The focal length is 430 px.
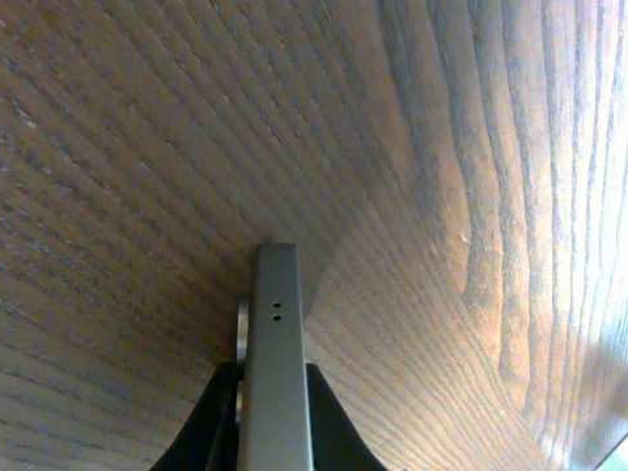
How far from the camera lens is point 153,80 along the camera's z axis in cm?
6.2

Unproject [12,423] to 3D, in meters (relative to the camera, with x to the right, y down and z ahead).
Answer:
(-0.057, 0.036, 0.075)

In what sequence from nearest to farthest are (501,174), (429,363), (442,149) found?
1. (442,149)
2. (501,174)
3. (429,363)

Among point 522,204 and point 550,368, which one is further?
point 550,368

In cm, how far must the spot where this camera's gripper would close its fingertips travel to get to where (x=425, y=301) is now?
6.3

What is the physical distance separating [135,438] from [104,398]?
0.017 metres

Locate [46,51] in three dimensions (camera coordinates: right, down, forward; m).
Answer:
(-0.035, -0.024, 0.053)

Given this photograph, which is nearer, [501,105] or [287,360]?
[287,360]

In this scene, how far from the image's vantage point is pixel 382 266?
0.384 feet

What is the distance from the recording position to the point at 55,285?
68 millimetres

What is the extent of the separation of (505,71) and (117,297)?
10.3 centimetres

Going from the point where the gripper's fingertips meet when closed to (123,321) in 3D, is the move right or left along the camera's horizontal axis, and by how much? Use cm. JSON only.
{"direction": "left", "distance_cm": 2.8}

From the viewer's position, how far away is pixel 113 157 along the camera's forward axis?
0.064 metres

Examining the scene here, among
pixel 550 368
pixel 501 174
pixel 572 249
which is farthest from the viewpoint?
pixel 550 368

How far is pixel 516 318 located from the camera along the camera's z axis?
0.189m

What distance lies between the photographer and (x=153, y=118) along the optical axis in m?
0.065

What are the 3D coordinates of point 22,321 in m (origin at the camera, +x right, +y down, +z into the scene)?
(-0.049, 0.014, 0.068)

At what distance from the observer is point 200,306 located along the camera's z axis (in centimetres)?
8.8

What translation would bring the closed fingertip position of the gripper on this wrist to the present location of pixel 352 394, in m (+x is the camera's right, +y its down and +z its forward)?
(0.021, 0.019, 0.046)

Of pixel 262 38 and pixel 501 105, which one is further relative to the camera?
pixel 501 105

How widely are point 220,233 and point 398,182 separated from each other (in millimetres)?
46

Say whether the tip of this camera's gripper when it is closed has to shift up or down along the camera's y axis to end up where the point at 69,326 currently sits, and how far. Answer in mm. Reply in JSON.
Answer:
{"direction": "up", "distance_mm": 17}

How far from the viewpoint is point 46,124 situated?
0.057 meters

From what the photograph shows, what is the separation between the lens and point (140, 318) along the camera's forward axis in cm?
8.1

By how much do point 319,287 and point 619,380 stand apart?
40.9 cm

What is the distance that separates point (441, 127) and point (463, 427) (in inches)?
6.90

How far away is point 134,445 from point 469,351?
0.133 meters
